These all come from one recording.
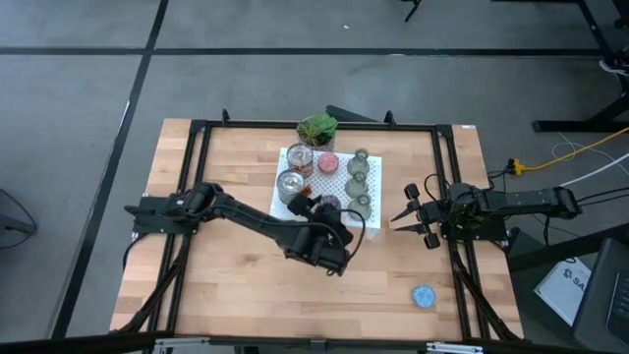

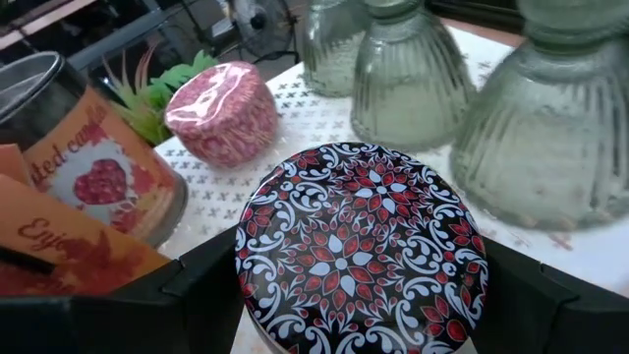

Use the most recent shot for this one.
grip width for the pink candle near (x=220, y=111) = 0.06 m
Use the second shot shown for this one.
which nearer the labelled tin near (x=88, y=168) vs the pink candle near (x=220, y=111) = The labelled tin
